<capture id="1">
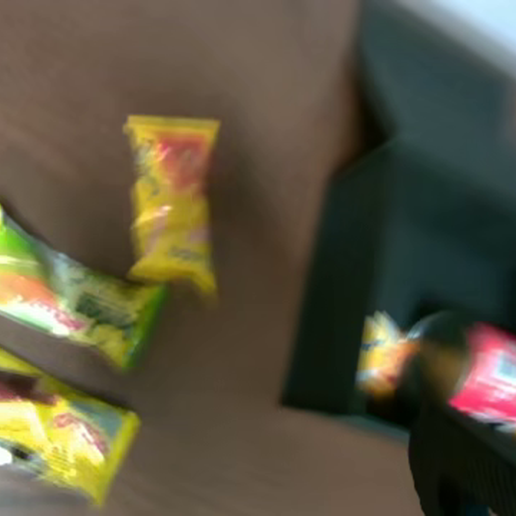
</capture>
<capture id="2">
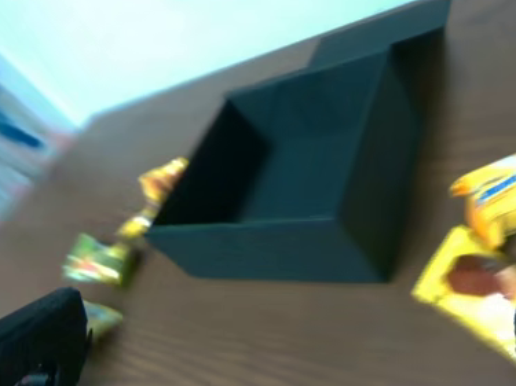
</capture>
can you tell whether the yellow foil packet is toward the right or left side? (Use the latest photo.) right
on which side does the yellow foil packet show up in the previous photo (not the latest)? left
